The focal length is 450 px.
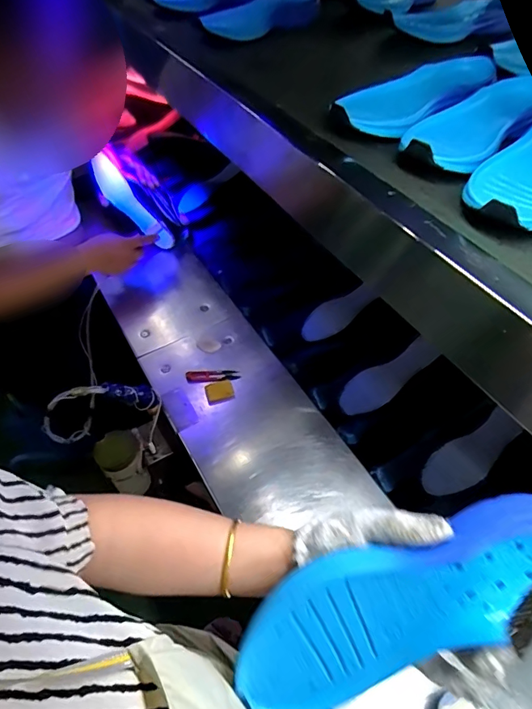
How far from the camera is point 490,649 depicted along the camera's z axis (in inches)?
11.81

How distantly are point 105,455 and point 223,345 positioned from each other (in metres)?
0.31

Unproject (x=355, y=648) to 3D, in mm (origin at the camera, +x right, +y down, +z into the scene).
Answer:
(65, 214, 319)

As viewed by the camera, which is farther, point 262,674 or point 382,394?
point 382,394

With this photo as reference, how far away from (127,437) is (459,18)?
1.00 metres

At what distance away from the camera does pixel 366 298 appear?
97.9 cm

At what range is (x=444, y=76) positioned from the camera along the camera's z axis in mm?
616

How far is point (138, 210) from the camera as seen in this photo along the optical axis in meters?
1.02

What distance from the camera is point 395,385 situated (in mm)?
856

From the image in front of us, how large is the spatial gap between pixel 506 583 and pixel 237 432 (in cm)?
52.7

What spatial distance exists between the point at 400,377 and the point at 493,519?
0.57 m

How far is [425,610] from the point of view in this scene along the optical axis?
1.035 feet

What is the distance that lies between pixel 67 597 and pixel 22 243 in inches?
34.39

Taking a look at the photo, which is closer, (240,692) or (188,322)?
(240,692)

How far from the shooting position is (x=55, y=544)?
0.932ft

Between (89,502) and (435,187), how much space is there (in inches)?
18.83

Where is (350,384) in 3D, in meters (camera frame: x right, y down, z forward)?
(0.167, 0.060, 0.883)

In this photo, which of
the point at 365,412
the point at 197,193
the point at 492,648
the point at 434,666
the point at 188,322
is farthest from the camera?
the point at 197,193

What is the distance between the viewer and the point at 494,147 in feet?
1.72

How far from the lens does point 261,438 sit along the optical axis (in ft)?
2.56

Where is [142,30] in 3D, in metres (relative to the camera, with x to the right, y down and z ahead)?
(-0.251, -0.658, 0.923)

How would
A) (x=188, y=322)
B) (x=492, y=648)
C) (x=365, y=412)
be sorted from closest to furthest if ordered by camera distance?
(x=492, y=648), (x=365, y=412), (x=188, y=322)

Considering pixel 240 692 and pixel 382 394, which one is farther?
pixel 382 394
